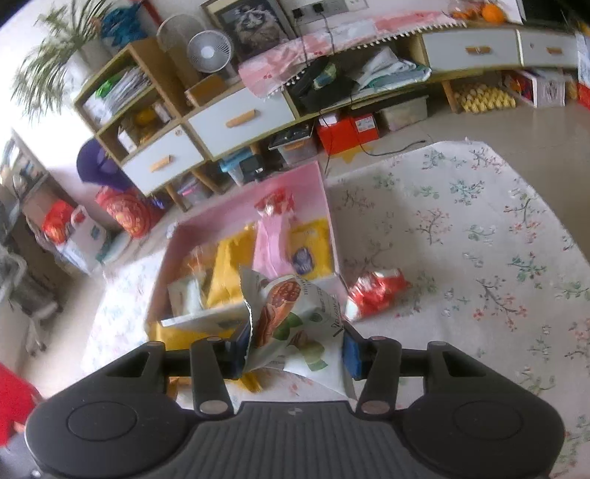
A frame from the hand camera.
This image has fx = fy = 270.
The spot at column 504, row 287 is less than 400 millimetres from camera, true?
yes

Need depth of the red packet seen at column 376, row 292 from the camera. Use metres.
It's roughly 0.22 metres from the lens.

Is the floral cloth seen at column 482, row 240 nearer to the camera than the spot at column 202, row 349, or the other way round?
That would be the spot at column 202, row 349.

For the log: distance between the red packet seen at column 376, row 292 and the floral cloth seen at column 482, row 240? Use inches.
Approximately 5 inches.

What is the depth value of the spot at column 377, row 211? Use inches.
That's 13 inches.

